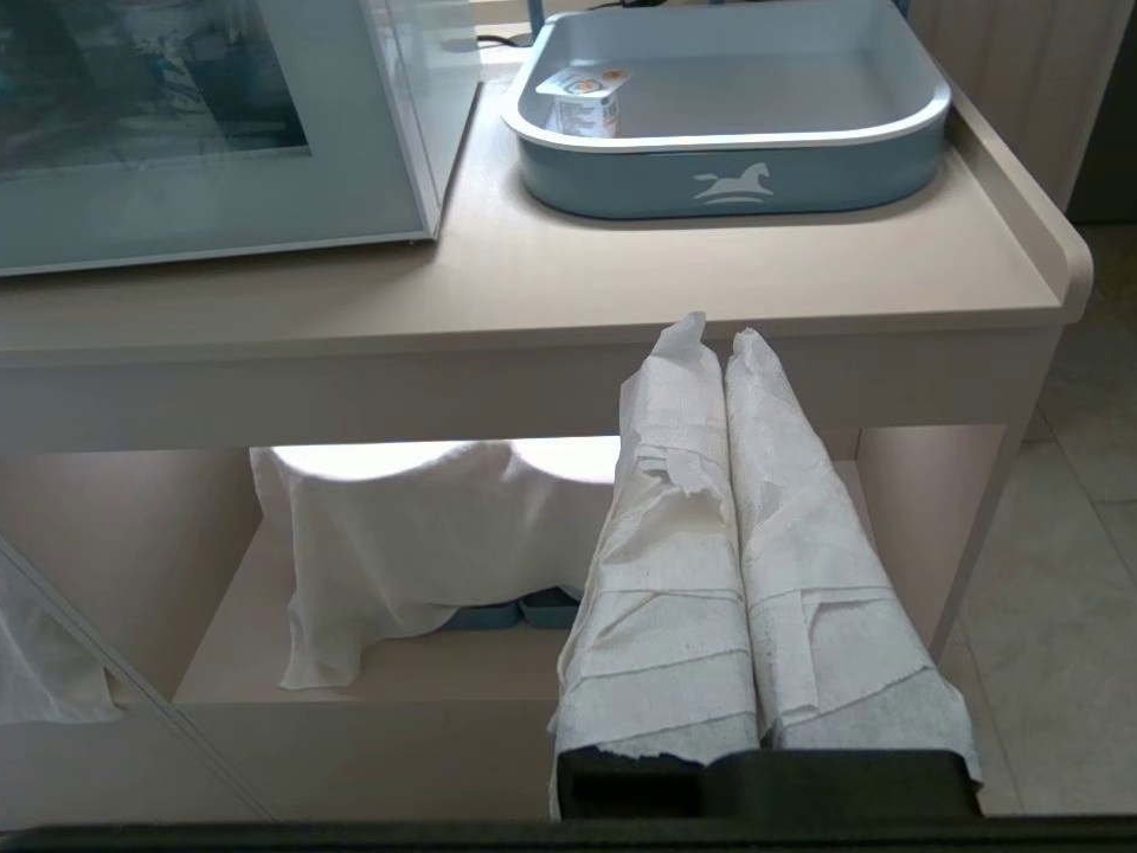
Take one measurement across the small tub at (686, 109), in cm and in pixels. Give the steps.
Physical span ≈ 33.4 cm
Endpoints: (505, 117), (948, 99)
Span in pixels = √((948 − 505)² + (117 − 99)²) = 443 px
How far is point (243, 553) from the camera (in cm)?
100.3
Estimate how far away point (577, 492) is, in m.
0.74
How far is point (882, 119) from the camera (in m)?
0.67
